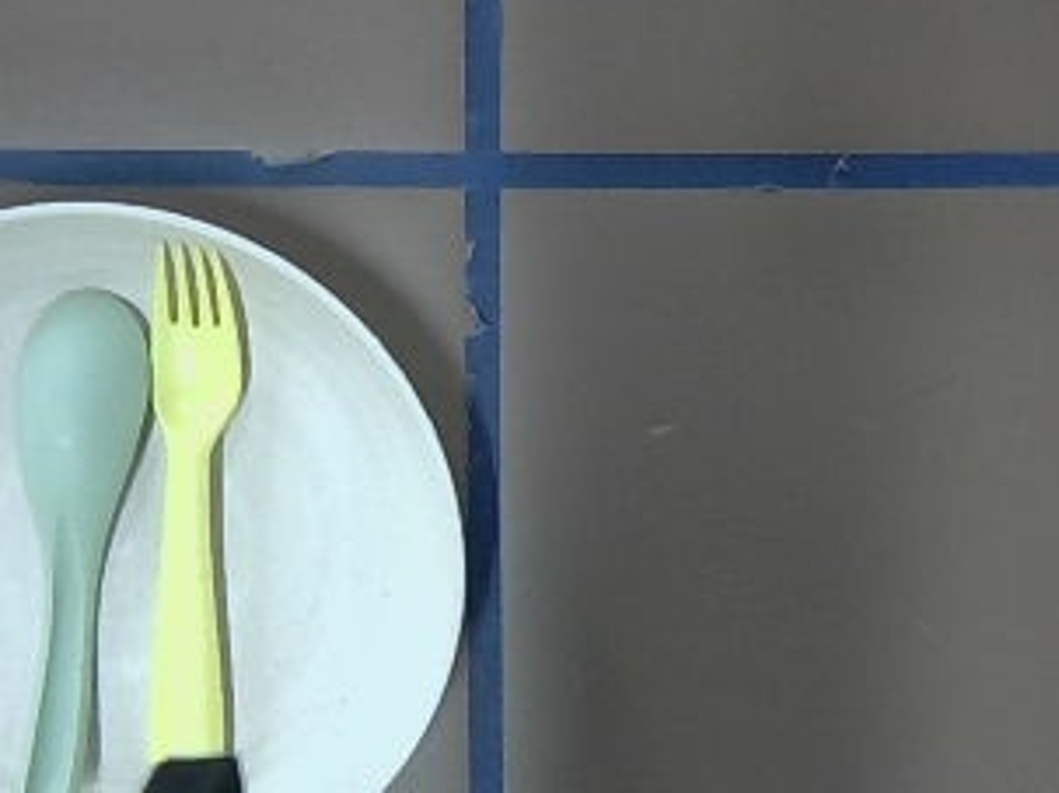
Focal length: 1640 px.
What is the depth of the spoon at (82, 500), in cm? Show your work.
Real size ≈ 14.2 cm
Endpoints: (82, 291), (82, 780)
Apparent size = 780 − 291 = 489 px
Depth = focal length × real size ÷ apparent size = 1640 × 14.2 ÷ 489 = 47.6 cm
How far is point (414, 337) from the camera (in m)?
0.459
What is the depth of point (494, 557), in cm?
47.2
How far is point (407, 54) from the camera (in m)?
0.443
